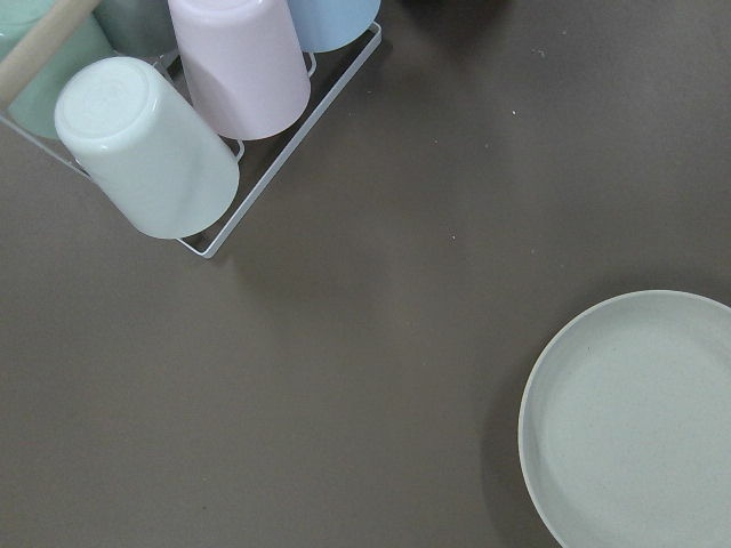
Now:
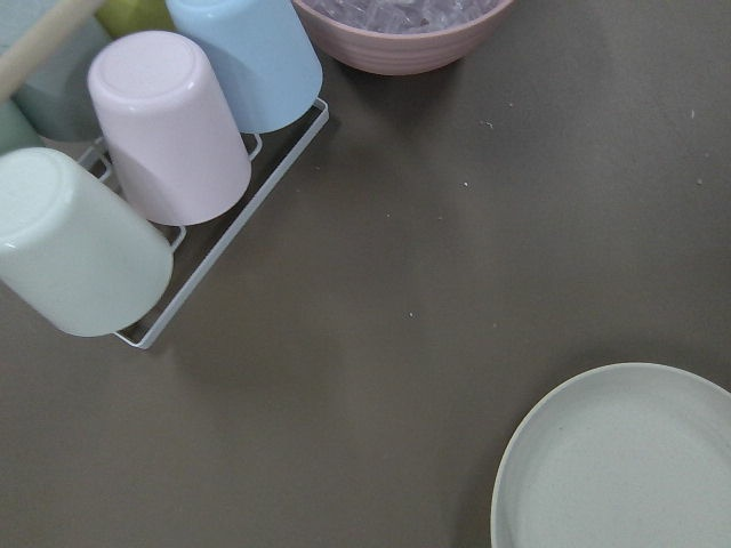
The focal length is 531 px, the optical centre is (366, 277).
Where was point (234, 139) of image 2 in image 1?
[297, 58]
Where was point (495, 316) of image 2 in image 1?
[533, 242]
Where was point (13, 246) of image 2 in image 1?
[106, 147]
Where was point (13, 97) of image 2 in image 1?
[94, 10]
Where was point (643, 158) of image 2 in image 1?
[694, 92]
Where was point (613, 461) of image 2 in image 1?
[635, 380]
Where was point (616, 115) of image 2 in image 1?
[670, 47]
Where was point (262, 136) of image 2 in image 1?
[317, 56]
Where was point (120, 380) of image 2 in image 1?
[184, 284]
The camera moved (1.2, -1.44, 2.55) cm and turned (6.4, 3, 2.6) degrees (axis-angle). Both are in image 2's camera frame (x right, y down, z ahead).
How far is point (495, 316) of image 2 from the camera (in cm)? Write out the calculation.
Same point in image 1: (533, 242)
Lens distortion: small
With the camera's turn undone = (533, 242) rotated by (-6.4, -3, -2.6) degrees = (502, 295)
Shift in y = 295 − 316 = -21 px
Pixels from centre = 295 − 277 = 18 px
Depth = (focal length × move down − pixels from centre × move ahead) / shift = (531 × (-1.44) − 18 × 2.55) / (-21) = (-764.64 − 45.9) / (-21) = -810.54 / (-21) = 38.6 cm
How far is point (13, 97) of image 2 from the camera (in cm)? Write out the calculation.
Same point in image 1: (94, 10)
Lens distortion: small
With the camera's turn undone = (94, 10) rotated by (-6.4, -3, -2.6) degrees = (61, 87)
Shift in x = 61 − 13 = 48 px
Pixels from centre = 61 − 366 = -305 px
Depth = (focal length × move right − pixels from centre × move ahead) / shift = (531 × 1.2 − (-305) × 2.55) / 48 = (637.2 − (-777.75)) / 48 = 1414.95 / 48 = 29.5 cm
